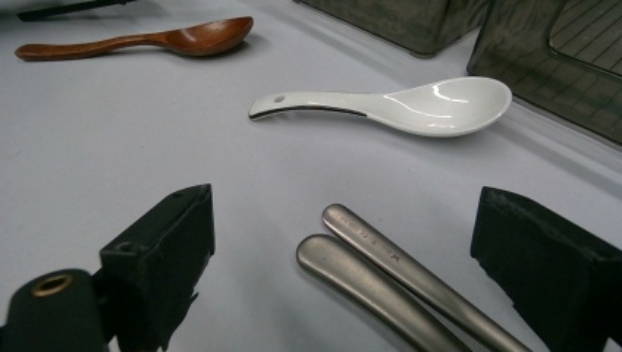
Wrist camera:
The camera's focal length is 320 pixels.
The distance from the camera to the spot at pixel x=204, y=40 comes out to 221 millimeters.
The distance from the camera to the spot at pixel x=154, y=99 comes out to 204 millimeters.
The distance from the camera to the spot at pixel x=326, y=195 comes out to 148 millimeters.
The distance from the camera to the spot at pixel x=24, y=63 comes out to 242 millimeters.
